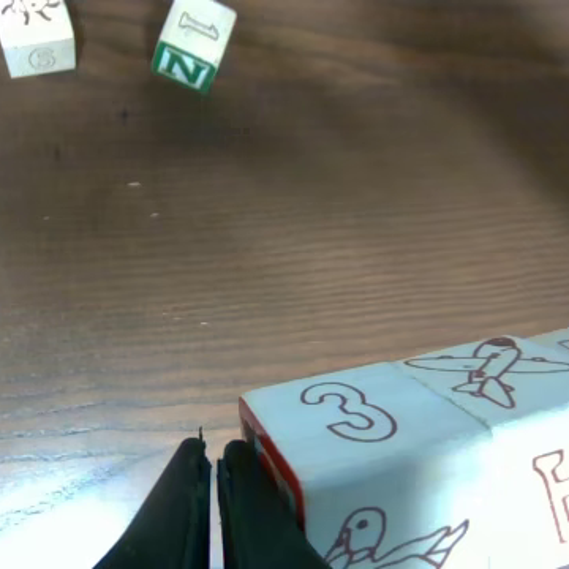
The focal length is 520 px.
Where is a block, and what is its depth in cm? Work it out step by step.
Location: (198, 29)
Edges: (162, 30), (223, 52)
Size in the image = sqrt((223 - 162)^2 + (52 - 30)^2) = 65 px
Physical size ≈ 2.9 cm
Depth = focal length * physical size / size in the image = 520 * 2.9 / 65 = 23.2 cm
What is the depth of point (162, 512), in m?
0.066
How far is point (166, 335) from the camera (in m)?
0.247
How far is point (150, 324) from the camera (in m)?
0.246
